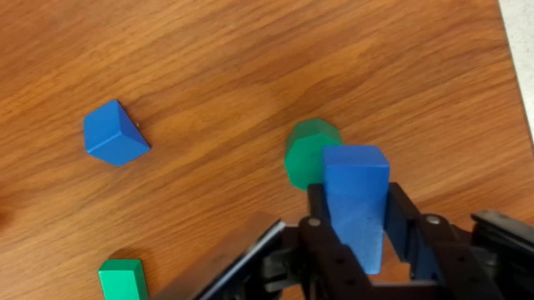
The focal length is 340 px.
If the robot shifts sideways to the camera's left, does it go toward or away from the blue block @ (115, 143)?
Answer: toward
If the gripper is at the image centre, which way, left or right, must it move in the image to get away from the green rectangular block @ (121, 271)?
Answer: right
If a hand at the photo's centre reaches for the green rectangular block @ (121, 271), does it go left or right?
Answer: left
